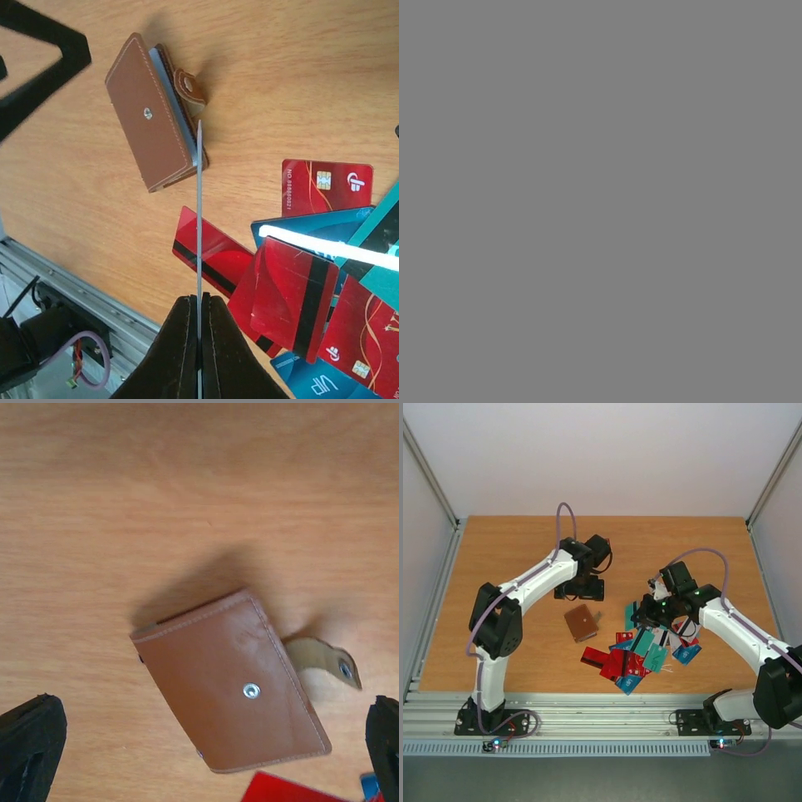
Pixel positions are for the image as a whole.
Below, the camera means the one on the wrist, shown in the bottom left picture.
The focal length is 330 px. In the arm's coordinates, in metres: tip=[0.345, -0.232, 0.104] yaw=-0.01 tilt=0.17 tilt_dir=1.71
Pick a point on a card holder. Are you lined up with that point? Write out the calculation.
Card holder: at (229, 681)
Where the gripper would land: (220, 628)
Error right in the picture ≈ 0.004 m
Error up in the picture ≈ -0.032 m
Picture right, in the arm's axes = (cos(yaw), sin(yaw)) = (cos(-0.01), sin(-0.01)) = (1.000, -0.010)
Picture up, in the arm's axes = (-sin(yaw), cos(yaw)) = (0.010, 1.000)
Move = error right × picture right + error up × picture up = 0.004 × (1.000, -0.010) + (-0.032) × (0.010, 1.000) = (0.004, -0.032) m
Goal = tip + move = (0.345, -0.232) + (0.004, -0.032) = (0.349, -0.264) m
Length of the move = √(0.004² + (-0.032)²) = 0.032 m
Lined up (within 0.02 m)? 0.032 ≥ 0.02, so no
